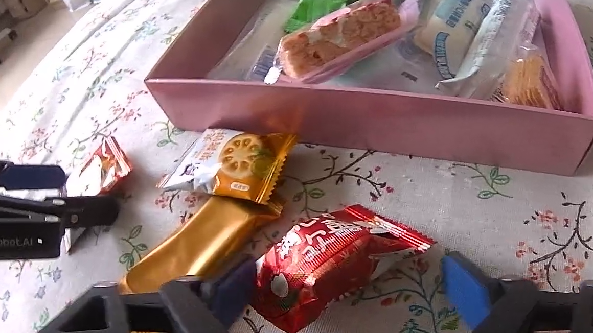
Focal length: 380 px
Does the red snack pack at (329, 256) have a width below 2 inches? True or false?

true

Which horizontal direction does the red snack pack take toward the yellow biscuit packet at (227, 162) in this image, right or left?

left

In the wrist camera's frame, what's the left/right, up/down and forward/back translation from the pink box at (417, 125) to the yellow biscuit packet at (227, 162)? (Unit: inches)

3.8 inches to the left, 0.7 inches down, 0.3 inches forward

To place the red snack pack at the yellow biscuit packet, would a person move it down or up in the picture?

up

